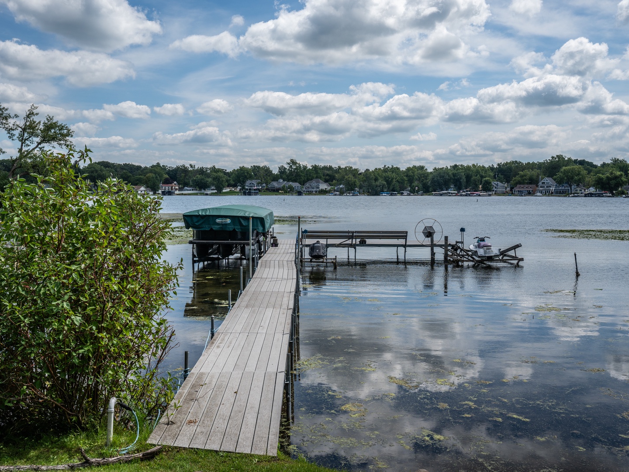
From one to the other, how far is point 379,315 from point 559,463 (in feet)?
28.5

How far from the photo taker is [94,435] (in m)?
6.07

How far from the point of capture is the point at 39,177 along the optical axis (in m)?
5.90

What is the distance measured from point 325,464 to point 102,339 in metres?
3.47

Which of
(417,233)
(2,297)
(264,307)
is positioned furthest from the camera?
(417,233)

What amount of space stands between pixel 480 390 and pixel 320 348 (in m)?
3.98

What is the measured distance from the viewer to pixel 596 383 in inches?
392

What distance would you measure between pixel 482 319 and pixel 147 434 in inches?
458

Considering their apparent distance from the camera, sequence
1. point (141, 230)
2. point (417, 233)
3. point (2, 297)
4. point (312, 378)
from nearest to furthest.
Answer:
1. point (2, 297)
2. point (141, 230)
3. point (312, 378)
4. point (417, 233)

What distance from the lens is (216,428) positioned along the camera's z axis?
6.31 meters

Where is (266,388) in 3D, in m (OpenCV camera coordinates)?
(-0.74, 2.35, 7.57)

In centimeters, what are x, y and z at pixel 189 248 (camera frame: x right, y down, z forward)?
(-832, 86, 3276)

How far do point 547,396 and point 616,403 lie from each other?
1.16 m

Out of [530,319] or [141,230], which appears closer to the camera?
[141,230]

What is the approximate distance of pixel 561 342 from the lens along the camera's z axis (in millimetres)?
12749

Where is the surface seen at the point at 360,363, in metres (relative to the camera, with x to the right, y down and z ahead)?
(1.02, 2.85, 10.99)

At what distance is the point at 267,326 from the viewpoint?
36.2 ft

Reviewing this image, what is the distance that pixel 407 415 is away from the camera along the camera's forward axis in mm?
8466

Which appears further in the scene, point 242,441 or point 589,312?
point 589,312

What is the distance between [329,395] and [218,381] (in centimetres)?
243

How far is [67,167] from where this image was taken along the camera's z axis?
652cm

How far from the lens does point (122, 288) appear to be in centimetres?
612

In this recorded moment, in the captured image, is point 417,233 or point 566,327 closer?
point 566,327
